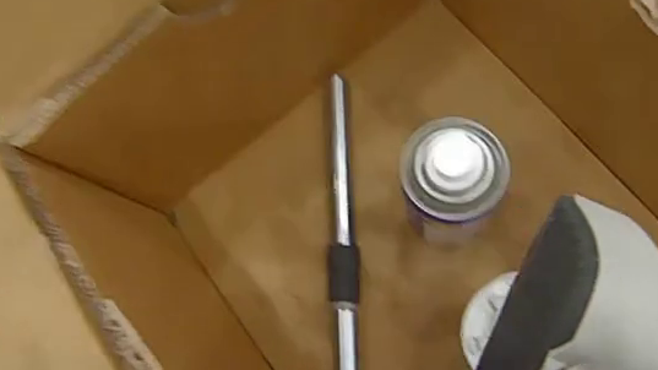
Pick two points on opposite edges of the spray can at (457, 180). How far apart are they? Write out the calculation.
Actual size ≈ 4.5 cm
Opposite edges: (401, 180), (507, 180)
Apparent size = 507 - 401 = 106 px
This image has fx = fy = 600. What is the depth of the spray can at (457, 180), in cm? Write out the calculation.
Distance from the camera = focal length * actual size / apparent size = 600 * 4.5 / 106 = 25.5 cm
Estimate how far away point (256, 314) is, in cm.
35.9
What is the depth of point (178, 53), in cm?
27.2
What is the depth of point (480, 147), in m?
0.248
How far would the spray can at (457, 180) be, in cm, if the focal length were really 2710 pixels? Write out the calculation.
Distance from the camera = focal length * actual size / apparent size = 2710 * 4.5 / 106 = 115.0 cm
